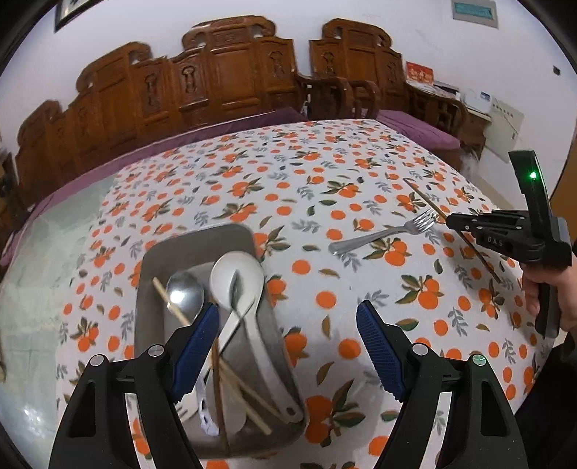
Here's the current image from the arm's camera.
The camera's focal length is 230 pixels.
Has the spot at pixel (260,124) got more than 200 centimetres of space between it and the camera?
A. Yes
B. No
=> B
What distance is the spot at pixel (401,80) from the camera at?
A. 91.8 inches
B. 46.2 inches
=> B
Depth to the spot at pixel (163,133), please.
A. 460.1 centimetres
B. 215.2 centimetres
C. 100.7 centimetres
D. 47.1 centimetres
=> C
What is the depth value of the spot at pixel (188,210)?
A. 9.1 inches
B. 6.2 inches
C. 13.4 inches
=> C
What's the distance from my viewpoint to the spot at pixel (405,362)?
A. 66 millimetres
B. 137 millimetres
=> A
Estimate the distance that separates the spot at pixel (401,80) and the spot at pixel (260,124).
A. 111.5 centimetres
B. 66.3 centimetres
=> A
